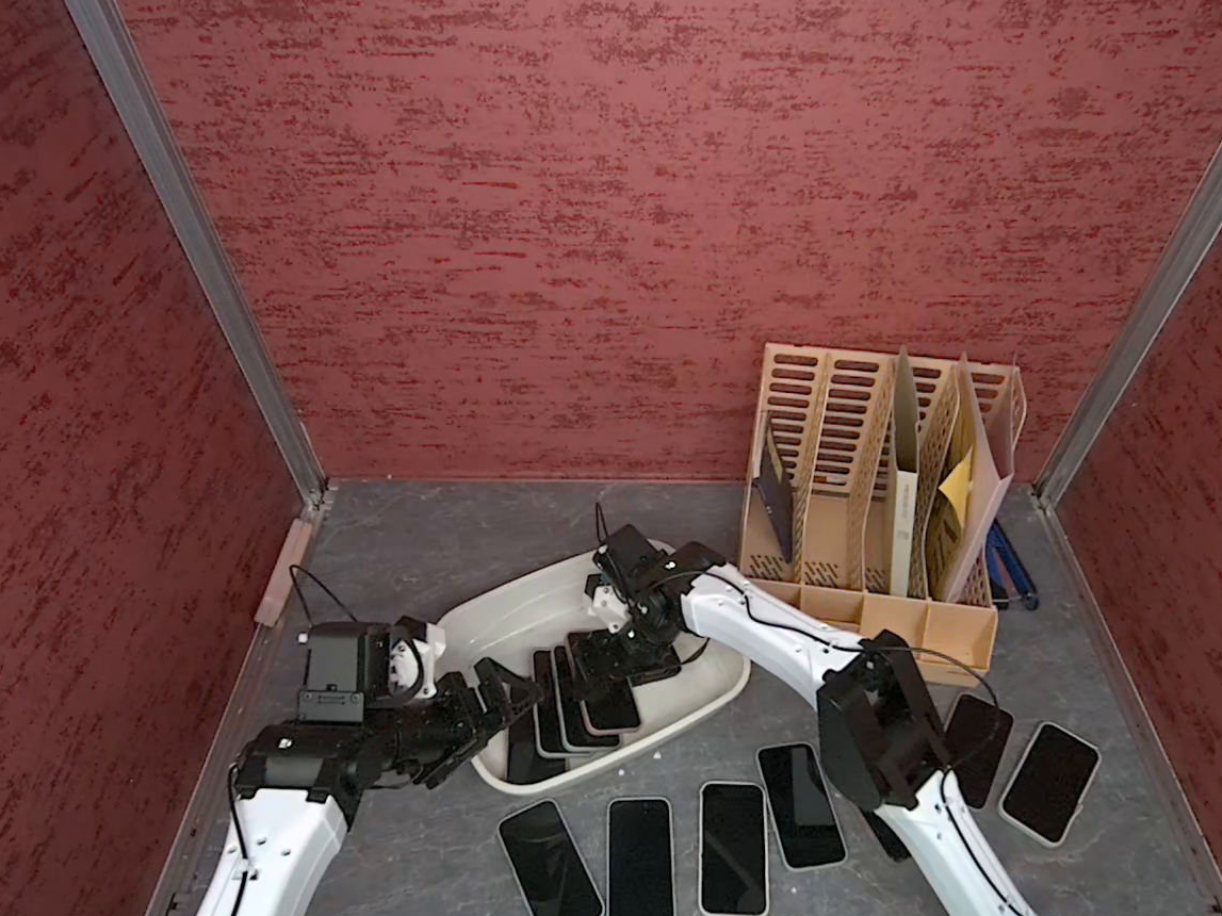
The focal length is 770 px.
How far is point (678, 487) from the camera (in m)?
1.244
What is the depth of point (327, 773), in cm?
52.7
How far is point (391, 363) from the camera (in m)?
1.098
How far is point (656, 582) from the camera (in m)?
0.756
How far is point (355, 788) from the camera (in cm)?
54.8
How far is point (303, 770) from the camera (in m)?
0.528
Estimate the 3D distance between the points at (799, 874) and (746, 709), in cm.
21.1
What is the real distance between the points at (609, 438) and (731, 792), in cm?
56.7
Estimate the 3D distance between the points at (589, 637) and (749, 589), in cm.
25.0
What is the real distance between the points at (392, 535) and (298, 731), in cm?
64.8
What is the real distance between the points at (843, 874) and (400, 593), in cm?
69.0
